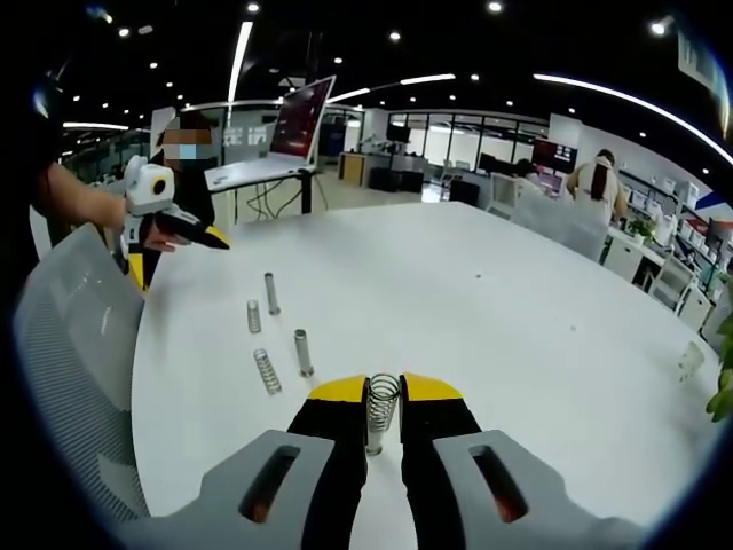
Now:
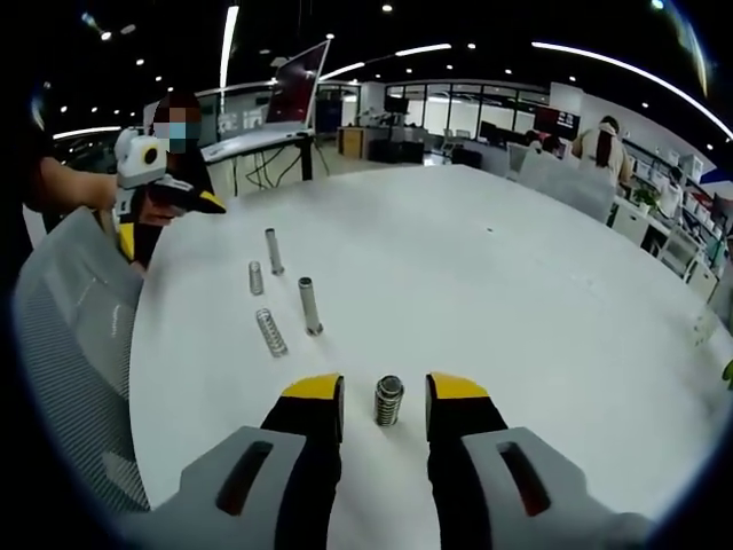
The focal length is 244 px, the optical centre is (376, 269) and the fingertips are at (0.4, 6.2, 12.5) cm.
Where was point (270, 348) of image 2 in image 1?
[265, 385]
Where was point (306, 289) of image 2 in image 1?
[300, 340]
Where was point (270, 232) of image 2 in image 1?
[269, 276]
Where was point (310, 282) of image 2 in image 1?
[304, 334]
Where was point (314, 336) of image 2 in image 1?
[306, 377]
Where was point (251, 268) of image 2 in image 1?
[249, 306]
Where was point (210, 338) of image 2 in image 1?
[210, 371]
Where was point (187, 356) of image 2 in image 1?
[188, 385]
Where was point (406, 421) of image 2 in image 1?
[386, 453]
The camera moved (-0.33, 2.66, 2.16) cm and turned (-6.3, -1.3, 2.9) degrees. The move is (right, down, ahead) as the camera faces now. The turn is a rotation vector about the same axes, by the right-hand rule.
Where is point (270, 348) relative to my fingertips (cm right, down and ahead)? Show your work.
In image 1: (265, 385)
Lens distortion: too large to triangulate
Depth ≈ 19.7 cm
Right of the camera ≈ -9.6 cm
Down from the camera ≈ 7.1 cm
From the fingertips = (right, down, depth) − fingertips = (-9.6, 7.1, 19.7) − (0.4, 6.2, 12.5) = (-10.0, 0.9, 7.2) cm
Would closing now pinch that exact spot? no
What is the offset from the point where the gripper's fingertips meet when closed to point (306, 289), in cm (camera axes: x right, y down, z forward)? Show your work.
In image 1: (300, 340)
Lens distortion: too large to triangulate
Depth ≈ 18.7 cm
Right of the camera = (x − centre x) × depth / focal length = (306 − 376) × 18.7 / 244 = -5.4 cm
Down from the camera = (y − centre y) × depth / focal length = (289 − 269) × 18.7 / 244 = 1.5 cm
From the fingertips = (right, down, depth) − fingertips = (-5.4, 1.5, 18.7) − (0.4, 6.2, 12.5) = (-5.8, -4.7, 6.2) cm
Would closing now pinch that exact spot? no
